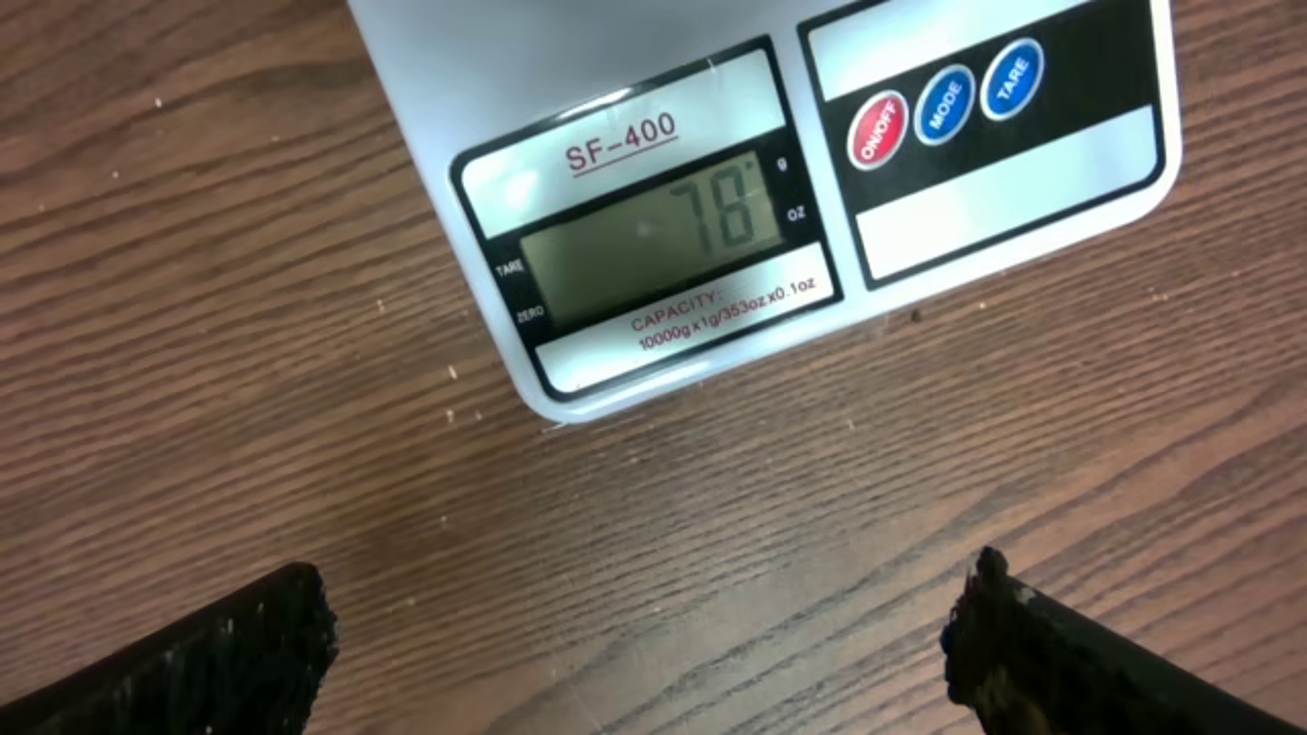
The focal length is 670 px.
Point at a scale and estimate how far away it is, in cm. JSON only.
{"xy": [723, 172], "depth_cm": 13.5}
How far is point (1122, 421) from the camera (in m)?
0.17
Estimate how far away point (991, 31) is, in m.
0.13
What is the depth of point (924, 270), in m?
0.14
